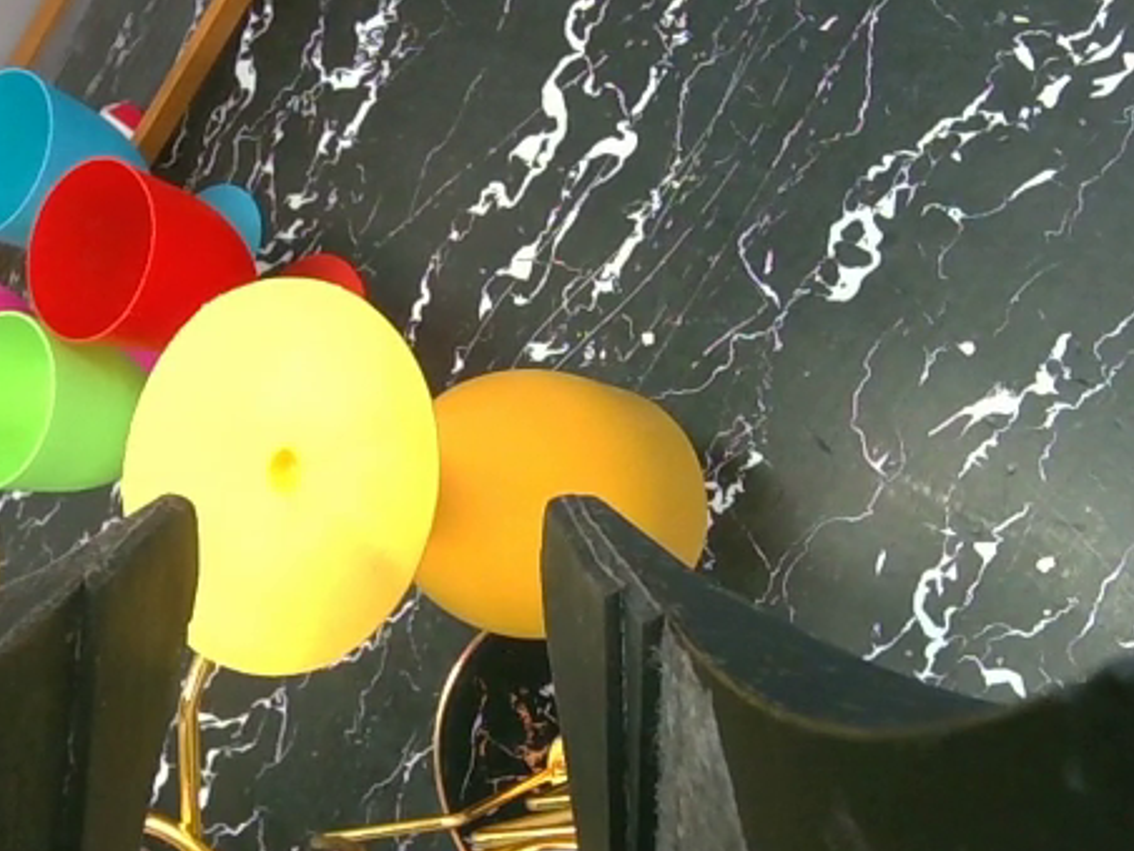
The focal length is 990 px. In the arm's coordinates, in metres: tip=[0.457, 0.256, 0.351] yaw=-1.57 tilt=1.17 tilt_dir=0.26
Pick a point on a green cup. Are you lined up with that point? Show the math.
Green cup: at (11, 415)
Spot straight below the gripper: (785, 578)
Error right in the picture ≈ -0.341 m
Error up in the picture ≈ 0.085 m
Picture right, in the arm's axes = (cos(yaw), sin(yaw)) = (cos(-1.57), sin(-1.57)) = (0.001, -1.000)
Picture up, in the arm's axes = (-sin(yaw), cos(yaw)) = (1.000, 0.001)
Move = error right * picture right + error up * picture up = -0.341 * (0.001, -1.000) + 0.085 * (1.000, 0.001) = (0.085, 0.341) m
Goal = tip + move = (0.457, 0.256) + (0.085, 0.341) = (0.542, 0.597) m
Distance to move = sqrt(0.085^2 + 0.341^2) = 0.351 m
Lined up (within 0.02 m)? 0.351 >= 0.02, so no
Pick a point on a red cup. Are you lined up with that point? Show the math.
Red cup: at (101, 239)
Spot straight below the gripper: (785, 578)
Error right in the picture ≈ -0.279 m
Error up in the picture ≈ 0.165 m
Picture right, in the arm's axes = (cos(yaw), sin(yaw)) = (cos(-1.57), sin(-1.57)) = (0.001, -1.000)
Picture up, in the arm's axes = (-sin(yaw), cos(yaw)) = (1.000, 0.001)
Move = error right * picture right + error up * picture up = -0.279 * (0.001, -1.000) + 0.165 * (1.000, 0.001) = (0.165, 0.279) m
Goal = tip + move = (0.457, 0.256) + (0.165, 0.279) = (0.622, 0.535) m
Distance to move = sqrt(0.165^2 + 0.279^2) = 0.324 m
Lined up (within 0.02 m)? 0.324 >= 0.02, so no
